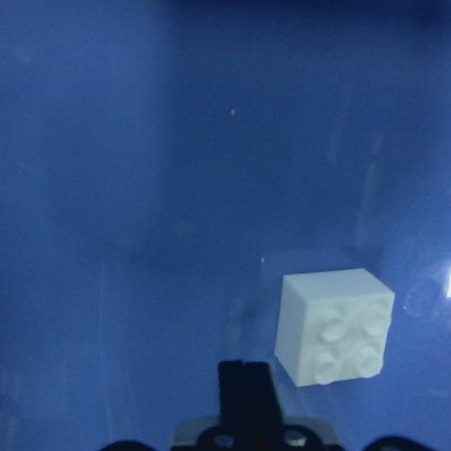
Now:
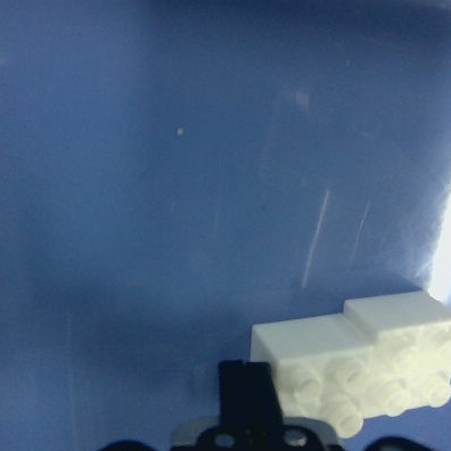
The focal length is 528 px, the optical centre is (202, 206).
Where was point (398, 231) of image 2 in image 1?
[425, 198]
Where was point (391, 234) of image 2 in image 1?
[418, 200]
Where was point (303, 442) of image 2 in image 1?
on the gripper
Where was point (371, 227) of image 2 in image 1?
[401, 194]
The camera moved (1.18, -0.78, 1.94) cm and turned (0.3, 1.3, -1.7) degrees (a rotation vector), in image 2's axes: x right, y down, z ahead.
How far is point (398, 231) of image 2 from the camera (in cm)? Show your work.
Same point in image 1: (425, 198)
Lens distortion: small
Without the rotation = (425, 198) rotated by (-0.3, -1.3, 1.7) degrees = (411, 207)
Parallax in y = 207 − 231 = -24 px
Pixels from centre = 207 − 206 = 1 px
Depth = (focal length × move down − pixels from centre × move ahead) ÷ parallax = (528 × (-0.78) − 1 × 1.94) ÷ (-24) = (-411.84 − 1.94) ÷ (-24) = -413.78 ÷ (-24) = 17.2 cm
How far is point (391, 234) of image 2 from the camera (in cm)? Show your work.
Same point in image 1: (418, 200)
Lens distortion: small
Without the rotation = (418, 200) rotated by (-0.3, -1.3, 1.7) degrees = (404, 209)
Parallax in y = 209 − 234 = -25 px
Pixels from centre = 209 − 206 = 3 px
Depth = (focal length × move down − pixels from centre × move ahead) ÷ parallax = (528 × (-0.78) − 3 × 1.94) ÷ (-25) = (-411.84 − 5.82) ÷ (-25) = -417.66 ÷ (-25) = 16.7 cm
